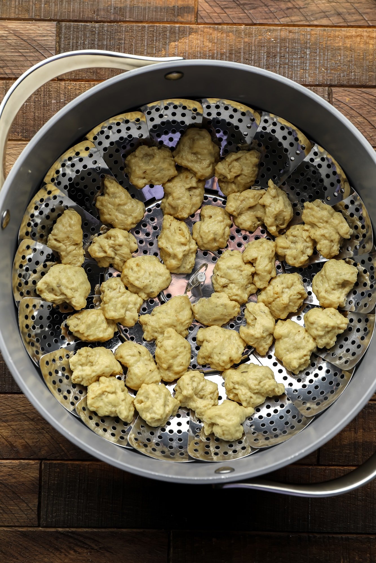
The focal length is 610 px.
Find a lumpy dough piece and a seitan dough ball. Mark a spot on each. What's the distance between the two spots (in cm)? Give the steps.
Lumpy dough piece: pixel (250, 384), depth ~ 44.2 cm
Seitan dough ball: pixel (176, 246), depth ~ 45.7 cm
Gap in the image plane ~ 11.5 cm
Depth gap = 45.7 - 44.2 = 1.5 cm
Distance = sqrt(gap in the image plane**2 + depth gap**2) = sqrt(11.5**2 + 1.5**2) = 11.6 cm
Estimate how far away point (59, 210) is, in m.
0.439
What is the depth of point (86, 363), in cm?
44.0
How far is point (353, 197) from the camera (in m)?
0.436
